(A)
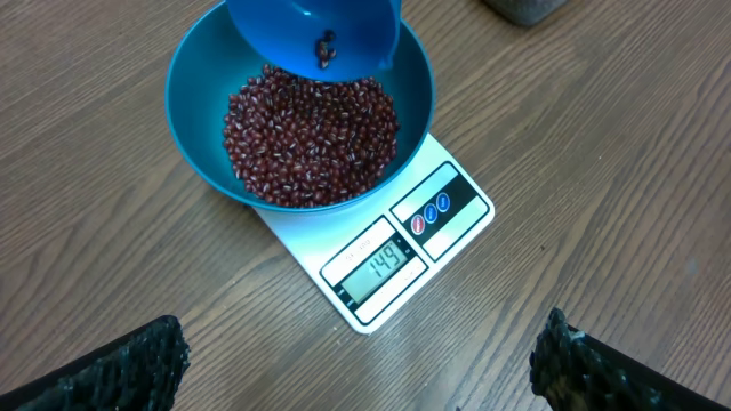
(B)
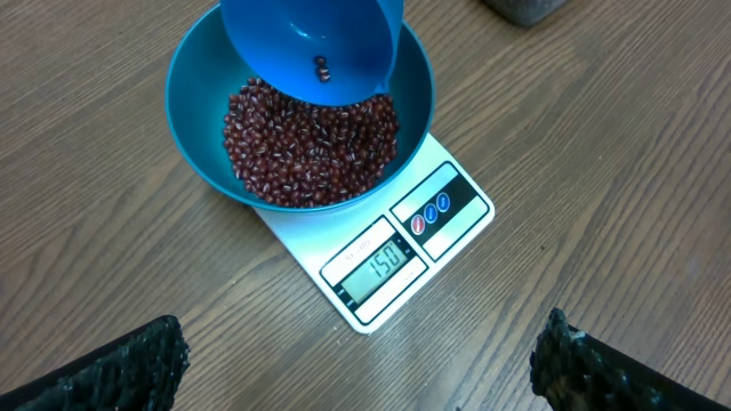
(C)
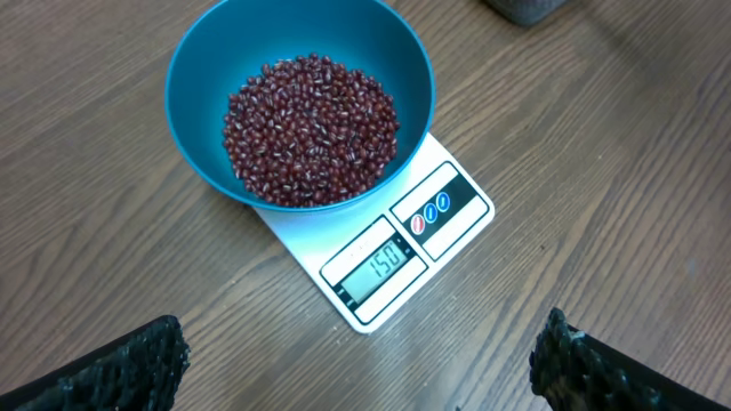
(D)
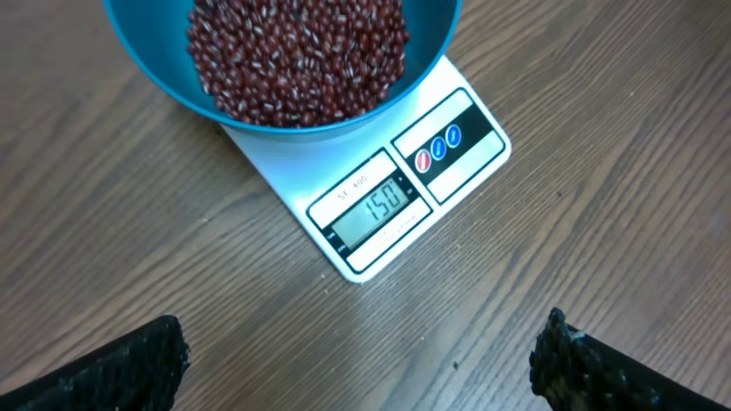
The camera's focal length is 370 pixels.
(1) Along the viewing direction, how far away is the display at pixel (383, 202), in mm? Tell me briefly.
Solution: Approximately 249 mm.
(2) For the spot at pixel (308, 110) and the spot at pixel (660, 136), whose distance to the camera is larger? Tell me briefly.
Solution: the spot at pixel (660, 136)
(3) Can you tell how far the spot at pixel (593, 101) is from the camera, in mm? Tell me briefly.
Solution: 296 mm or so.
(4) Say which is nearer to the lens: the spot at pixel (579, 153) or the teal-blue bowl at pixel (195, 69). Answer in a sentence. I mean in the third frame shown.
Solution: I'd say the teal-blue bowl at pixel (195, 69).
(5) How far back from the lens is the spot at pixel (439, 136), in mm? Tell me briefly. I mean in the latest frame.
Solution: Roughly 256 mm.
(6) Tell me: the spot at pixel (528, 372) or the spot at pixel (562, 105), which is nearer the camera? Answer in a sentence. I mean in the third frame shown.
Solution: The spot at pixel (528, 372) sits closer.
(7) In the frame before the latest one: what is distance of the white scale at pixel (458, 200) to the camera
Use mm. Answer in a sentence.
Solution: The depth is 305 mm.
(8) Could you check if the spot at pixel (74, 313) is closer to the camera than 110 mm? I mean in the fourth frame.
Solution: No.
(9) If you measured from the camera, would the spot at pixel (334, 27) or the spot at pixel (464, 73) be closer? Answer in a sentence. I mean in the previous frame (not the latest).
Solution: The spot at pixel (334, 27) is nearer the lens.
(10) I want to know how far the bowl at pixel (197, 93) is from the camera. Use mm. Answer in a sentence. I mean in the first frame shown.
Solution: It's about 254 mm away.
